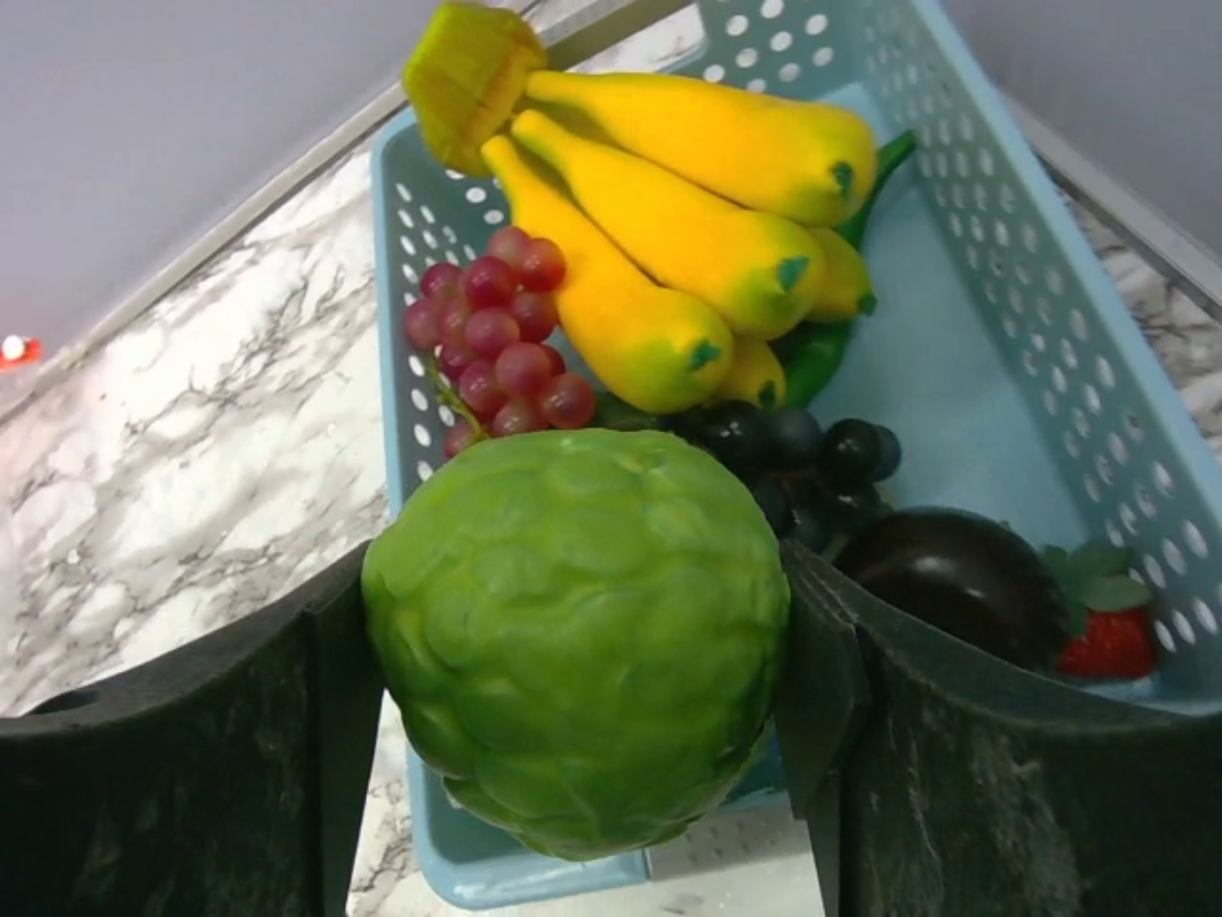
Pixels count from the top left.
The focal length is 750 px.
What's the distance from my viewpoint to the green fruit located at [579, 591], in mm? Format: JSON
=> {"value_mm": 100}
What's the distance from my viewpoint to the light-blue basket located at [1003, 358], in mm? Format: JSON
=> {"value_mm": 259}
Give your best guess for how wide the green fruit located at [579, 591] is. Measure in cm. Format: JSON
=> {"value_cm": 6.3}
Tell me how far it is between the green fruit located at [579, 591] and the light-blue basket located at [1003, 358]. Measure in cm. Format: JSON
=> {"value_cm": 21.8}
